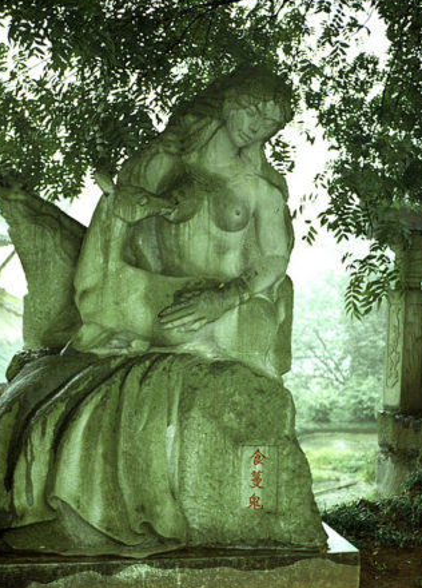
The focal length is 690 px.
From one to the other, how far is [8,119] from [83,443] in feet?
10.7

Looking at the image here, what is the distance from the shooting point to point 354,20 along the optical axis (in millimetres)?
5404

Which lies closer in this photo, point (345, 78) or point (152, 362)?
point (152, 362)

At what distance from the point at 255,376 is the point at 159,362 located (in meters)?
0.42

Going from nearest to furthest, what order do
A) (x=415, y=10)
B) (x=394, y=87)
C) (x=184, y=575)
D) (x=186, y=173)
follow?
(x=184, y=575) < (x=186, y=173) < (x=415, y=10) < (x=394, y=87)

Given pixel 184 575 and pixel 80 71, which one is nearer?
pixel 184 575

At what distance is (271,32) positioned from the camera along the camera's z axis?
5320 millimetres

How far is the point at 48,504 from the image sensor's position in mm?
2721

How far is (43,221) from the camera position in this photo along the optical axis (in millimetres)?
3171

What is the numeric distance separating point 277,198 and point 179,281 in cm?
60

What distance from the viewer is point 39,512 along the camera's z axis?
272 centimetres

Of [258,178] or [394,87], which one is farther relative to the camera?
[394,87]

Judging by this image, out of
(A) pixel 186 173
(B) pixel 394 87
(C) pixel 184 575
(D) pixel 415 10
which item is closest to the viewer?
(C) pixel 184 575

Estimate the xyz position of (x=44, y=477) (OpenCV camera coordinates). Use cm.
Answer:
(-66, 73, 272)

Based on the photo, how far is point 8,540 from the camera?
8.88 ft

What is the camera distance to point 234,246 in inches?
125

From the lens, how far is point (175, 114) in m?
3.34

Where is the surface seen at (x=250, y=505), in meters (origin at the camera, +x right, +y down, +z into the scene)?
(0.17, 0.89, 2.89)

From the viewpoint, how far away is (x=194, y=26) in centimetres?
532

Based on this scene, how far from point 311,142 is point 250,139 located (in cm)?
279

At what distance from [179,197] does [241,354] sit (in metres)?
0.76

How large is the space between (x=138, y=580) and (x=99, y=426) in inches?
24.6

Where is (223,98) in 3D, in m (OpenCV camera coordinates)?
(0.06, -0.89, 3.20)
